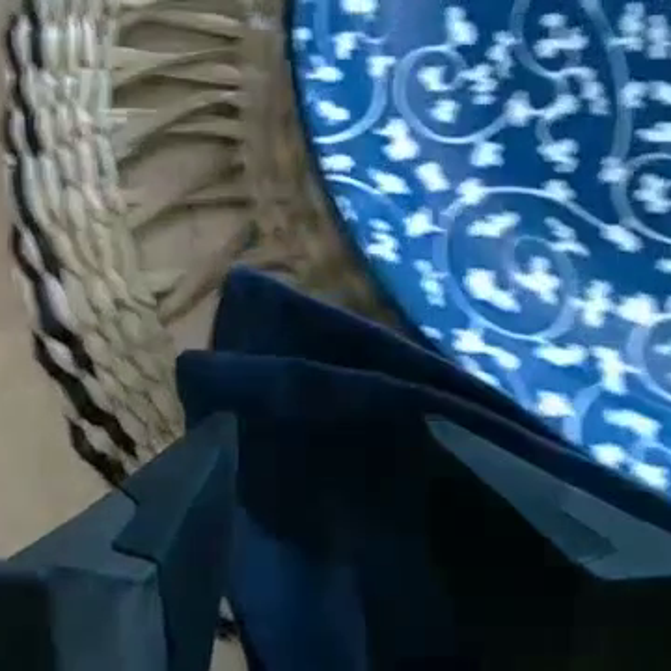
Query: Answer left or right: which side of the plate seen at (x=593, y=155) is the hand on in the photo?
Result: Left
Query: right or left: where does the plate seen at (x=593, y=155) have to go to get to the wicker seen at (x=99, y=53)?
Result: Left
Query: To place the wicker seen at (x=99, y=53) at the plate seen at (x=593, y=155), would a person move it down or up in the picture?
Result: Down
Query: Would the gripper's fingertips be past the wicker seen at (x=99, y=53) after a 10 cm push forward? True or false?
Result: True
